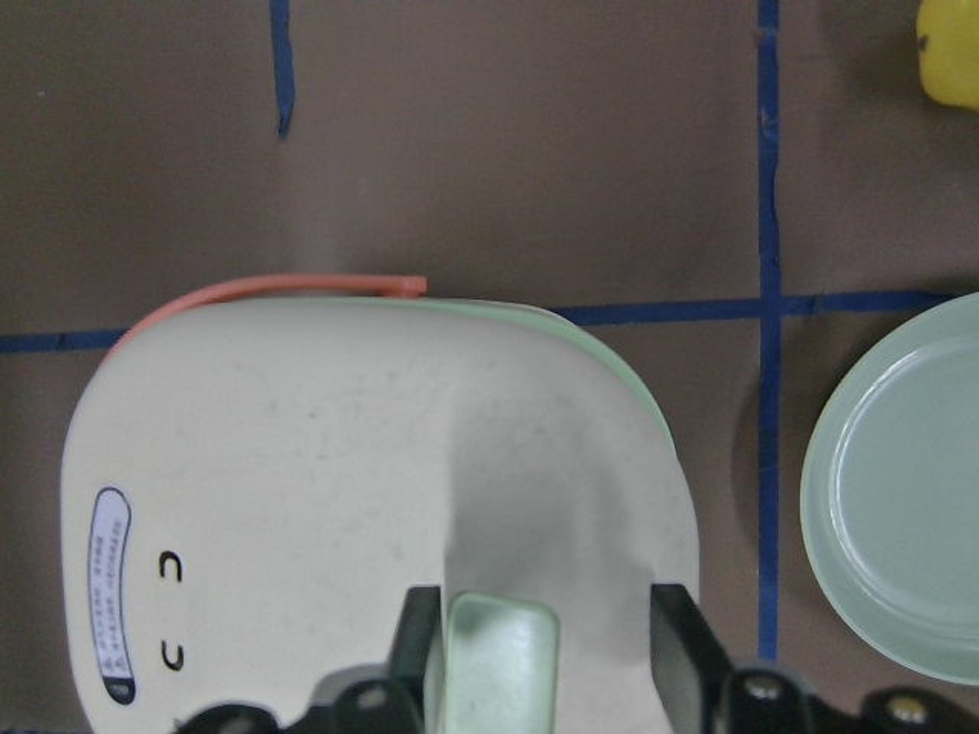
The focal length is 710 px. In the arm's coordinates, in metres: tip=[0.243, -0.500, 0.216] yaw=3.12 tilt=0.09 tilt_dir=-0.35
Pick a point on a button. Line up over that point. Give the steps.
Button: pixel (499, 665)
Going straight down, the gripper lands at: (546, 615)
Offset right in the picture ~ -0.011 m
Offset up in the picture ~ -0.009 m
Picture right, in the arm's axes = (cos(yaw), sin(yaw)) = (cos(3.12), sin(3.12)) = (-1.000, 0.022)
Picture up, in the arm's axes = (-sin(yaw), cos(yaw)) = (-0.022, -1.000)
Move = offset right * picture right + offset up * picture up = -0.011 * (-1.000, 0.022) + (-0.009) * (-0.022, -1.000) = (0.011, 0.009) m
Target = tip + move = (0.243, -0.500) + (0.011, 0.009) = (0.254, -0.491) m
Distance to move = sqrt(0.011**2 + 0.009**2) = 0.014 m
Lined up to begin with (within 0.02 m)? 0.014 < 0.02, so yes
